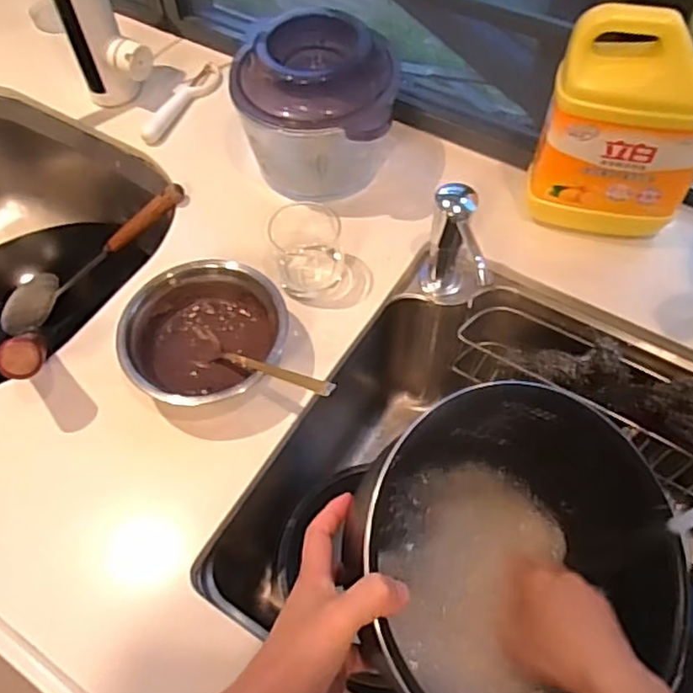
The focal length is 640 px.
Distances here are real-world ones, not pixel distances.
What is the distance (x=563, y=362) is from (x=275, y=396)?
0.932 ft

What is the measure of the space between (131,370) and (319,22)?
0.402m

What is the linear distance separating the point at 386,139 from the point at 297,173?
126mm

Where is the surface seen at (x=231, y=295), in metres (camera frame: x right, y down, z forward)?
(-0.114, -0.050, 0.636)

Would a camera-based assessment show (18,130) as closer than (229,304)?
No

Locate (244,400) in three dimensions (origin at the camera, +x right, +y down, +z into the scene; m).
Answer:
(-0.095, 0.050, 0.595)

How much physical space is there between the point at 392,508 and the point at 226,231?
14.37 inches

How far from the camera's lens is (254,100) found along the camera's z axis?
654 mm

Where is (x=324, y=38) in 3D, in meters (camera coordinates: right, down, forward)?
(-0.023, -0.321, 0.667)

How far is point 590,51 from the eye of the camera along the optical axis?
0.534 m

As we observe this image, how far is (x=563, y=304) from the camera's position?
0.640 m

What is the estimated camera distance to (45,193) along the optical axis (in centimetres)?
99.8

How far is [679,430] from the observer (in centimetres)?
59.4

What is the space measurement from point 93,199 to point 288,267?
0.537 m

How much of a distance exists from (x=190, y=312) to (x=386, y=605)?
1.228 ft

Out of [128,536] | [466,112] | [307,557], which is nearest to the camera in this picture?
[307,557]

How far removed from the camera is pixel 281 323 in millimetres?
581

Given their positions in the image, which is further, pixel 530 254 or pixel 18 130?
pixel 18 130

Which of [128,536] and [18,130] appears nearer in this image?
[128,536]

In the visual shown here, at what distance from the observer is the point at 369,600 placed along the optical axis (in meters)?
0.356

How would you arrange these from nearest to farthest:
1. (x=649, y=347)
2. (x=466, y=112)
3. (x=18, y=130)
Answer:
(x=649, y=347)
(x=466, y=112)
(x=18, y=130)

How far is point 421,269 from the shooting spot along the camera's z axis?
2.253ft

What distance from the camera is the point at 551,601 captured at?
43.1cm
